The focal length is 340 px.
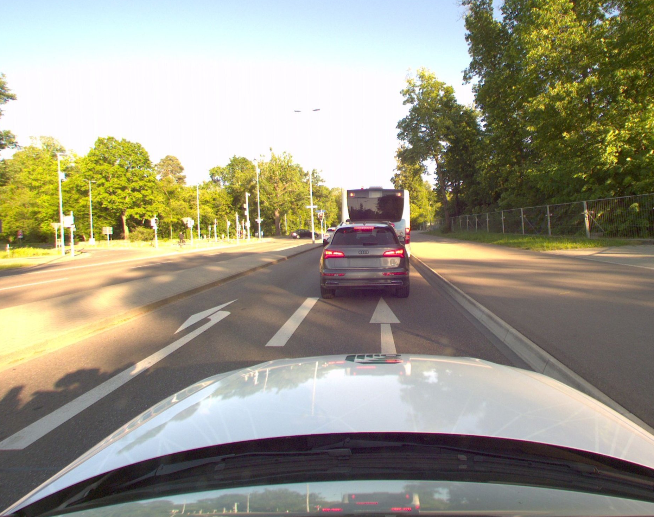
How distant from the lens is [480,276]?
825 centimetres

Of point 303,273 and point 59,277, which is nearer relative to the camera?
point 303,273

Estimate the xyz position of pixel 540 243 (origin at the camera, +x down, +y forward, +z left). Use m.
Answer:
(-0.68, 14.83, -9.99)

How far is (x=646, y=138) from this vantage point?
13839mm

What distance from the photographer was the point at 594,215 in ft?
51.7

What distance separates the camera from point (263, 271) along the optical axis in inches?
494

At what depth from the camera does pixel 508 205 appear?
2630 centimetres

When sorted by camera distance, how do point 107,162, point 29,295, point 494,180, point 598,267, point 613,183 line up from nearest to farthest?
1. point 598,267
2. point 29,295
3. point 613,183
4. point 494,180
5. point 107,162

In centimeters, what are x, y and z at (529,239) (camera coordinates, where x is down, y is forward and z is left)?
(-95, 1678, -1073)

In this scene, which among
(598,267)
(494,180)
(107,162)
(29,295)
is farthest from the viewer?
(107,162)

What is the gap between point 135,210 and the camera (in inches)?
2824

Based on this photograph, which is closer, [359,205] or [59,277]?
[359,205]

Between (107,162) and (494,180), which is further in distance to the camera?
(107,162)

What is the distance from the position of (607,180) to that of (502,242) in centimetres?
569

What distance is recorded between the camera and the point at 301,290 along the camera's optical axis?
8482mm

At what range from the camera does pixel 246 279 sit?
1055cm

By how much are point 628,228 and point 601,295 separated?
13.0 m

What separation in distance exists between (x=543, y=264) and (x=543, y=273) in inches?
70.9

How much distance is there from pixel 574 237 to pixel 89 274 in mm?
21367

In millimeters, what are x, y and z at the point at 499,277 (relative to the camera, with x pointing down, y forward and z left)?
(464, 7849, -4160)

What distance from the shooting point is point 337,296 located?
6894mm

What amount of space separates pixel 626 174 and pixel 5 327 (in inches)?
838

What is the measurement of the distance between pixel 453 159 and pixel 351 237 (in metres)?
36.5
